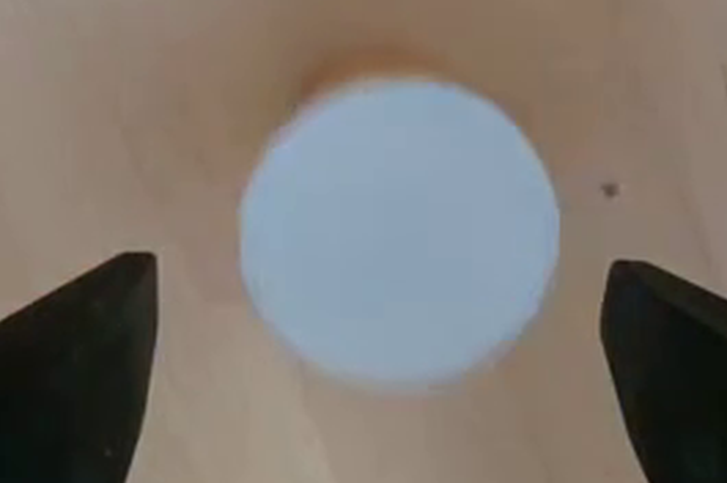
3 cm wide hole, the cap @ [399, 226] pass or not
No.

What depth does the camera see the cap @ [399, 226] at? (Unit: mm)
About 119 mm.

